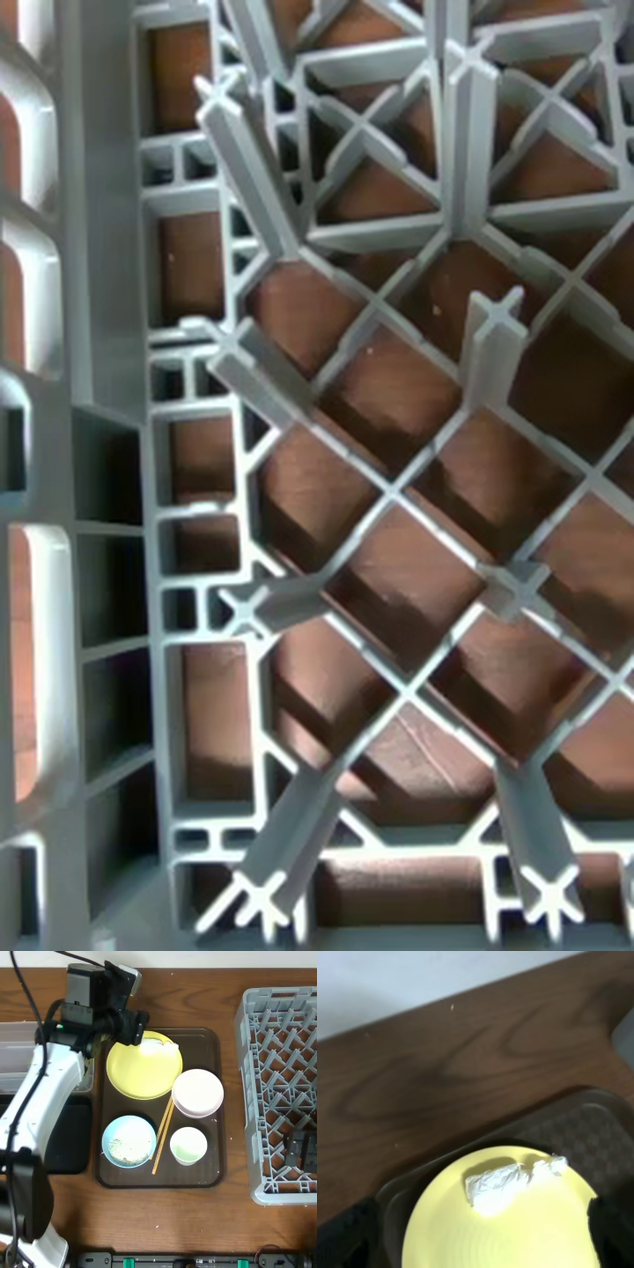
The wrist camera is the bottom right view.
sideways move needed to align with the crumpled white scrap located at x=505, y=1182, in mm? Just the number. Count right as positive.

+19

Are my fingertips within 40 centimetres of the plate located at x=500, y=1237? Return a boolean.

true

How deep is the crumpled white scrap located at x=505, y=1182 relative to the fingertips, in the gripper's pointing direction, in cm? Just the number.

13.7

